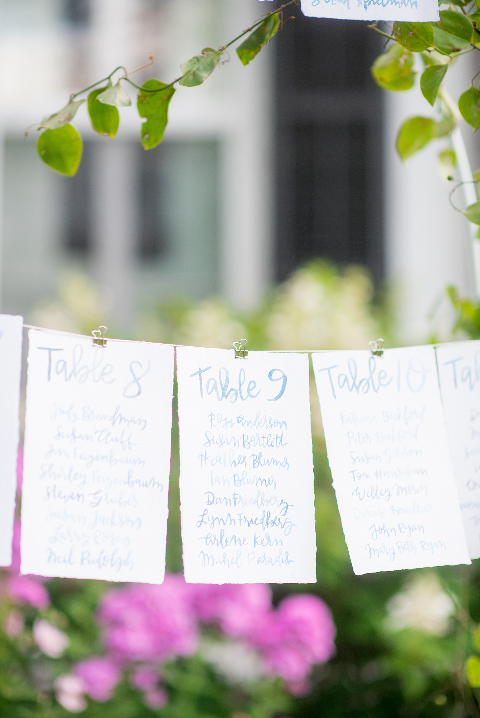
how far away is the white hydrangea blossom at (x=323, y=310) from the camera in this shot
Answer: About 62.9 inches.
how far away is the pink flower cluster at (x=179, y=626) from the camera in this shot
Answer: About 46.3 inches.
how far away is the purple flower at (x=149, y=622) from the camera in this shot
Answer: About 46.3 inches.
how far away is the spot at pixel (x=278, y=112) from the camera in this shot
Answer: About 85.0 inches.
